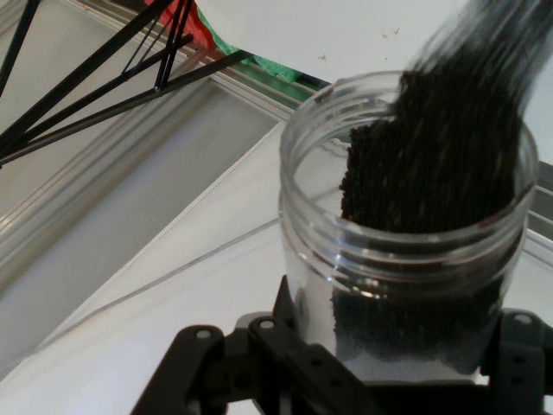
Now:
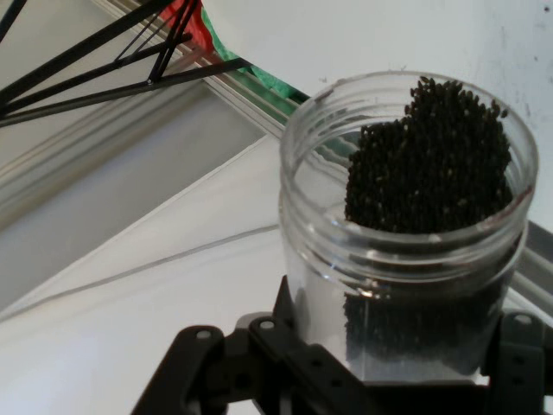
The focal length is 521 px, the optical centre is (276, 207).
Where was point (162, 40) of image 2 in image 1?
[163, 45]
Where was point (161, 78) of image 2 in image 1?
[167, 83]
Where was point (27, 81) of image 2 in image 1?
[42, 107]
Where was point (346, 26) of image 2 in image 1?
[337, 2]
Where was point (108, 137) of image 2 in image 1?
[128, 149]
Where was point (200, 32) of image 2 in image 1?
[200, 31]
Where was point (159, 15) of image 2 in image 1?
[158, 20]
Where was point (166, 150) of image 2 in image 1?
[184, 152]
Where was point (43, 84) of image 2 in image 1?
[58, 107]
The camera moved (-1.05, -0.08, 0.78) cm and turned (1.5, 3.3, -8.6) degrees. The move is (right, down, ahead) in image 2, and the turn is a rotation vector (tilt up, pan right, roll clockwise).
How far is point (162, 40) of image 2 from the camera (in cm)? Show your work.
Match in image 1: (163, 45)
Lens distortion: small
Corrected for the turn = (163, 45) rotated by (-1.5, -3.3, 8.6) degrees = (157, 40)
Shift in x = 157 - 162 = -5 px, too small to triangulate
Depth ~ 124.3 cm
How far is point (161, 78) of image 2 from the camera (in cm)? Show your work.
Match in image 1: (167, 83)
Lens distortion: small
Corrected for the turn = (167, 83) rotated by (-1.5, -3.3, 8.6) degrees = (155, 79)
Shift in x = 155 - 161 = -6 px, too small to triangulate
Depth ~ 83.4 cm
